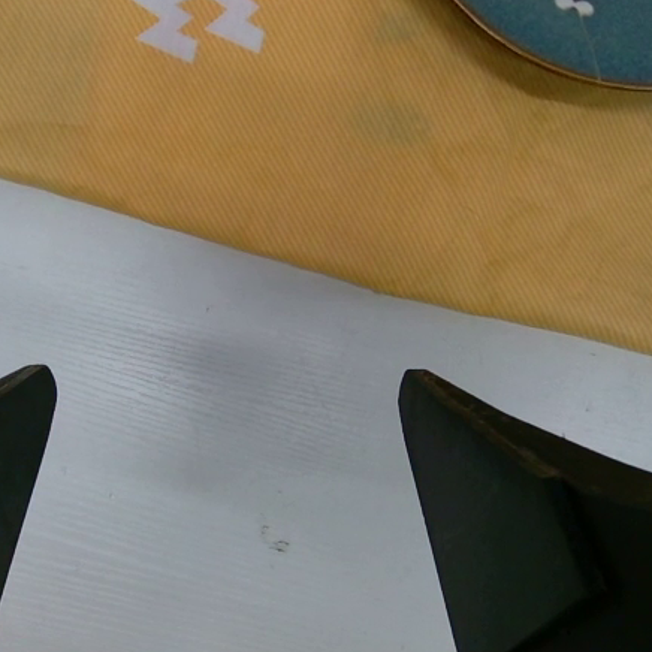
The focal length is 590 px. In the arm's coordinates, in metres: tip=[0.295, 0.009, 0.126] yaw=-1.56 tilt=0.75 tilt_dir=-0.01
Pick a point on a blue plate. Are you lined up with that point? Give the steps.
Blue plate: at (618, 15)
Going straight down, the gripper lands at: (232, 318)
Offset right in the image ≈ 0.147 m
Offset up in the image ≈ 0.119 m
Image right, in the arm's axes = (cos(yaw), sin(yaw)) = (cos(-1.56), sin(-1.56)) = (0.011, -1.000)
Image up, in the arm's axes = (-sin(yaw), cos(yaw)) = (1.000, 0.011)
Move = offset right · image right + offset up · image up = 0.147 · (0.011, -1.000) + 0.119 · (1.000, 0.011) = (0.121, -0.146) m
Goal = tip + move = (0.295, 0.009) + (0.121, -0.146) = (0.416, -0.137) m
Distance to move = √(0.121² + (-0.146)²) = 0.190 m
Lined up (within 0.02 m)? 0.190 ≥ 0.02, so no
